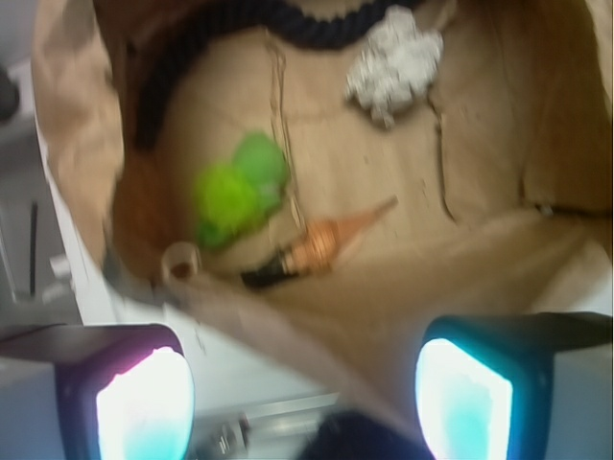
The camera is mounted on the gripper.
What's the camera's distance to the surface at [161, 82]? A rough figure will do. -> 19 cm.
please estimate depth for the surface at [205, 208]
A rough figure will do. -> 19 cm.
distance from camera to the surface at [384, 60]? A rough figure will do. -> 16 cm.
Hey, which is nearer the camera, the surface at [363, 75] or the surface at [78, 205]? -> The surface at [78, 205].
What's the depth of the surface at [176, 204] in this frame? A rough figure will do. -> 21 cm.
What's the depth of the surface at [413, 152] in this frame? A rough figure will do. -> 20 cm.
